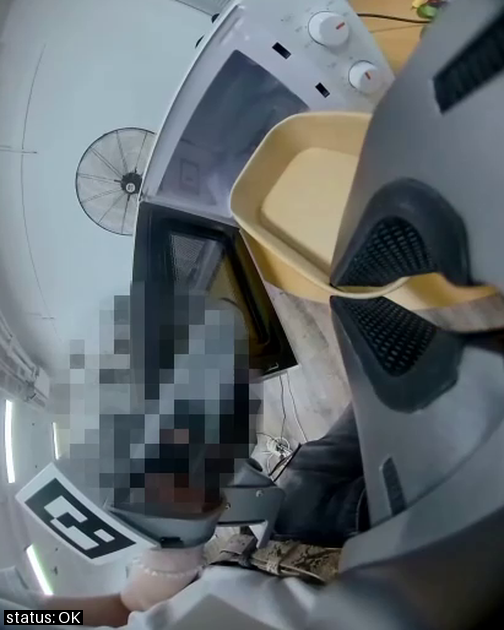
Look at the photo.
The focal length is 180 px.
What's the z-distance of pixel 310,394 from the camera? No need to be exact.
110 cm
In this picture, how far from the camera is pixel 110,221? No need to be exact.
118 cm
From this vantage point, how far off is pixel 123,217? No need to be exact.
118 cm
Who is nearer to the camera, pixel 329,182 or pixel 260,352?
Pixel 329,182
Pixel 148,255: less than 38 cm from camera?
Yes
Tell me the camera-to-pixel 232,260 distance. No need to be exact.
39 cm
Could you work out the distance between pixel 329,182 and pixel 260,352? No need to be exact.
23 cm
